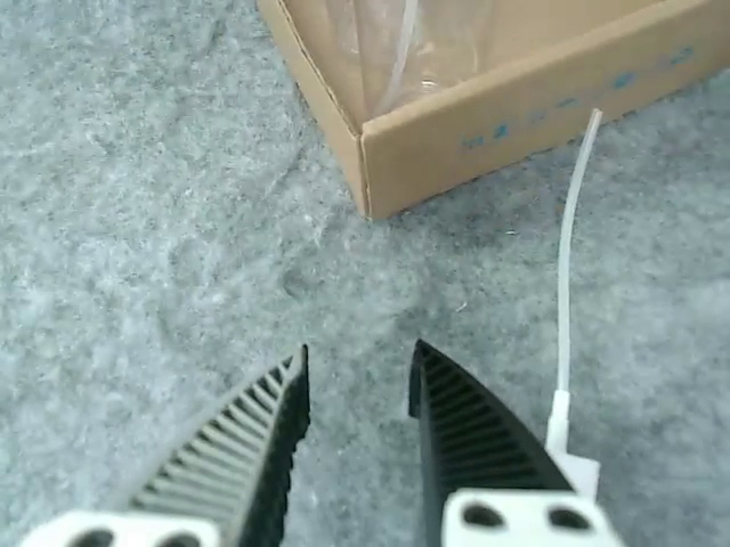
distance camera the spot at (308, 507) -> ~16 centimeters.
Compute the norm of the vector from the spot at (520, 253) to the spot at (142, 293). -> ~14 centimeters.
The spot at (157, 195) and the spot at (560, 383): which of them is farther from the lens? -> The spot at (157, 195).
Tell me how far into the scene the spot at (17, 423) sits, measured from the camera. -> ~17 centimeters.
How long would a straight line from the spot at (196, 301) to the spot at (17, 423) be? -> ~7 centimeters.
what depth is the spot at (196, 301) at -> ~18 centimeters.
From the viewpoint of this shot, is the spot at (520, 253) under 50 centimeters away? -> Yes.
